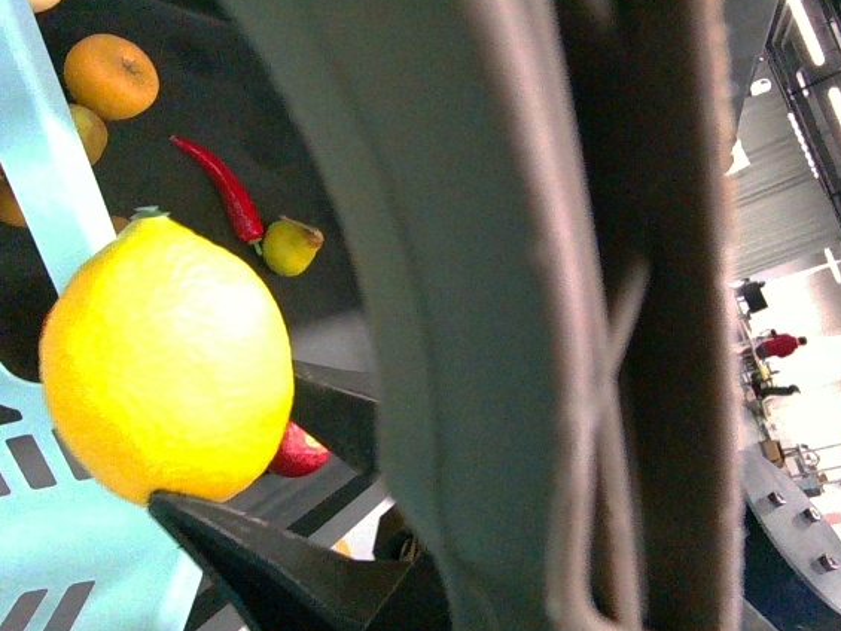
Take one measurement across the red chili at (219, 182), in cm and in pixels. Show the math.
Real size ≈ 14.0 cm
Edges: (191, 142), (261, 242)
Size in the image = √((261 - 191)² + (242 - 142)²) = 122 px
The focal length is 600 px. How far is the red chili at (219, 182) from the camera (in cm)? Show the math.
Depth = focal length × real size / size in the image = 600 × 14.0 / 122 = 68.9 cm
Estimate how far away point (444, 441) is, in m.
0.068
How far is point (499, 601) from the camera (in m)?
0.076
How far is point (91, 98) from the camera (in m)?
0.567
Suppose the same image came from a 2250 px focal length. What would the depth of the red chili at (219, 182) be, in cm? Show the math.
Depth = focal length × real size / size in the image = 2250 × 14.0 / 122 = 258.2 cm
